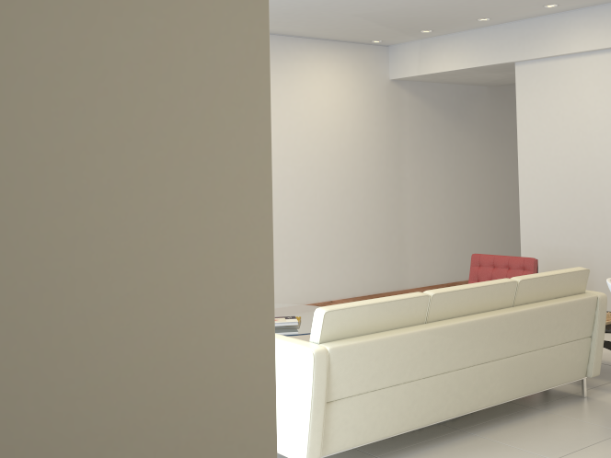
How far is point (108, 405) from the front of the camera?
1.90 metres

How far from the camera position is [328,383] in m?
4.29

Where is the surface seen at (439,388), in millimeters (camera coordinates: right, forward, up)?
(777, 4830, -917)

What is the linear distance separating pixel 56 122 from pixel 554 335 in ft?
14.2

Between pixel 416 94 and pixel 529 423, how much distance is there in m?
5.93

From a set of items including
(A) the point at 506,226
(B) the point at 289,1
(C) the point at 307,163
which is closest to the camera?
(B) the point at 289,1

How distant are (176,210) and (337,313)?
8.03ft

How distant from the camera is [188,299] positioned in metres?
2.01

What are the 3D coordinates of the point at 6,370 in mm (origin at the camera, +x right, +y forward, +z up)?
(-619, 1765, -289)

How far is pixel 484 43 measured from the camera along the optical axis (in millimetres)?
8867

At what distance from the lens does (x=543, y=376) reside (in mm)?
5444

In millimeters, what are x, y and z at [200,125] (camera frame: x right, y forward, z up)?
(-259, 2000, 255)

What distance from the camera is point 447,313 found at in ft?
16.0

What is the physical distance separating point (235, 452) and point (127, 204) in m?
0.69

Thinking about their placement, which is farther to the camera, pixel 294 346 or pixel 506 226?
pixel 506 226

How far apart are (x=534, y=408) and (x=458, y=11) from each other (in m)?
4.07

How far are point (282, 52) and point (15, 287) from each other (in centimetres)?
770

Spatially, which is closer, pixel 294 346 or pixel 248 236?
pixel 248 236

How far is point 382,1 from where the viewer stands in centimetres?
736

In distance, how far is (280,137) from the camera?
9.20 m

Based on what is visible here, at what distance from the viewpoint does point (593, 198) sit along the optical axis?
26.3 feet

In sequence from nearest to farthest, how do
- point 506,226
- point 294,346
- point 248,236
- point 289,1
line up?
point 248,236, point 294,346, point 289,1, point 506,226

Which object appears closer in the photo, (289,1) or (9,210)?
(9,210)
